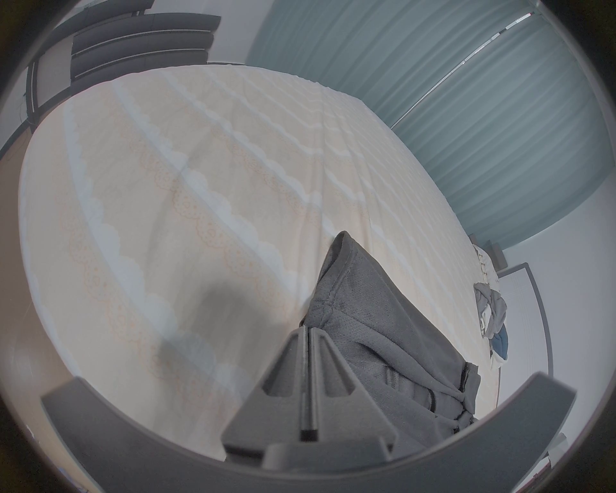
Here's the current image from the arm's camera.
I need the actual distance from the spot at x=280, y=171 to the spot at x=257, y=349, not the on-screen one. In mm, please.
About 160 millimeters.

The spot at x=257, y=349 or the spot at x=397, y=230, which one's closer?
The spot at x=257, y=349.

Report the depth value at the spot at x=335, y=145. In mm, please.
About 265 millimeters.

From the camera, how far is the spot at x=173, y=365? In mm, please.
About 62 millimeters.

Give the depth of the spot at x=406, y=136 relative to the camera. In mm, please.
About 1044 millimeters.

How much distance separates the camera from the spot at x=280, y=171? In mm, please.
About 165 millimeters.

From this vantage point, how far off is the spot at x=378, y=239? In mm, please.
About 211 millimeters.

